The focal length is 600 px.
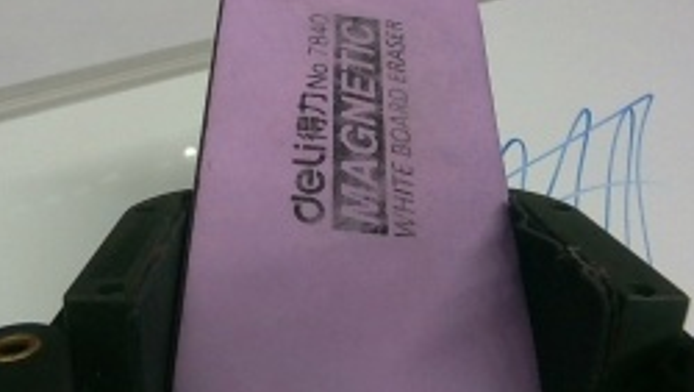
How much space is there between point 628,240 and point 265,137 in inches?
6.82

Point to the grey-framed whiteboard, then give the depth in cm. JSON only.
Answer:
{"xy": [45, 176], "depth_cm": 19.7}

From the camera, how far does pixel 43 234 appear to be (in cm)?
18.2

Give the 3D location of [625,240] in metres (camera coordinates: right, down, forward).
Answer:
(0.099, 0.016, 0.226)

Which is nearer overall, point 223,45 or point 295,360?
point 295,360

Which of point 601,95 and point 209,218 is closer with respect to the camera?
point 209,218

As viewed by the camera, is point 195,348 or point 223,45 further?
point 223,45

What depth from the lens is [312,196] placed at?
0.10 meters

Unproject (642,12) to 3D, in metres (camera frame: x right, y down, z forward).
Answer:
(0.155, -0.097, 0.339)

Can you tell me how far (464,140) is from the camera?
10.7 centimetres

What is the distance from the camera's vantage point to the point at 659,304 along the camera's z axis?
0.238 ft

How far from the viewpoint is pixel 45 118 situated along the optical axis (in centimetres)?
21.4

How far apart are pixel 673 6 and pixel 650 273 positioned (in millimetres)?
324

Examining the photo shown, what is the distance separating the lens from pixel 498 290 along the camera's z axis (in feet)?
0.30

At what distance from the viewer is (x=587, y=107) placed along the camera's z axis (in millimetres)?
275

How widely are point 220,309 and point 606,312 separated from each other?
0.05 m

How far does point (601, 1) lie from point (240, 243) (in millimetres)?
312

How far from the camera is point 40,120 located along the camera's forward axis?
21.3 centimetres
